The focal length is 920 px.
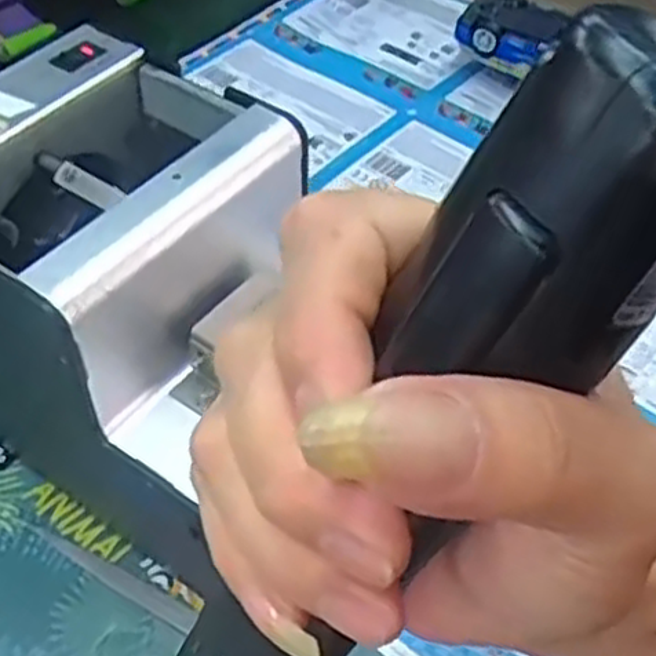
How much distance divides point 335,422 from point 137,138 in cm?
30.1

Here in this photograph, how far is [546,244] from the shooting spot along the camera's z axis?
0.131 meters

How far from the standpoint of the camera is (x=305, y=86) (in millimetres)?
619

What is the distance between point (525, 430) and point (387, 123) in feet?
1.571

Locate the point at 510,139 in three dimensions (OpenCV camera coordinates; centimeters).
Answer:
(2.7, -2.7, 13.5)

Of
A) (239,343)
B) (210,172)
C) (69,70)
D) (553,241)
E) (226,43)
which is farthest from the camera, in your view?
(226,43)

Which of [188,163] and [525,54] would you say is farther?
[525,54]

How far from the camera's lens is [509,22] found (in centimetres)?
60.0

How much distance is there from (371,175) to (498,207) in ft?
1.406

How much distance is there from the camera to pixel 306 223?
167 mm

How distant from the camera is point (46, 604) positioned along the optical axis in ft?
1.218

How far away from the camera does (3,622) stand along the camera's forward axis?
0.366 meters

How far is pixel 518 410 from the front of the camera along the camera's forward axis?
135 millimetres

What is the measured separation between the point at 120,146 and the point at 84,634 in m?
0.204

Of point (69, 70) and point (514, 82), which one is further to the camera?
point (514, 82)

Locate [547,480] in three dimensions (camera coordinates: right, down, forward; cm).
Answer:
(3.2, 2.2, 13.5)

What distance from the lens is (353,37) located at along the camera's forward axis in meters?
0.671

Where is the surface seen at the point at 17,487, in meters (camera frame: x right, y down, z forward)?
(-0.139, 0.071, 0.408)

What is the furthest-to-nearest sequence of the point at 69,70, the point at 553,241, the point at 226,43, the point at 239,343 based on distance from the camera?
the point at 226,43 > the point at 69,70 > the point at 239,343 > the point at 553,241

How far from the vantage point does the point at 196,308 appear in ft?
1.157

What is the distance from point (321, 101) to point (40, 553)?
35.1 cm

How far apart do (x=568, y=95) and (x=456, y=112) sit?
488mm

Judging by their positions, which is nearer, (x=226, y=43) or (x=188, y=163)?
(x=188, y=163)
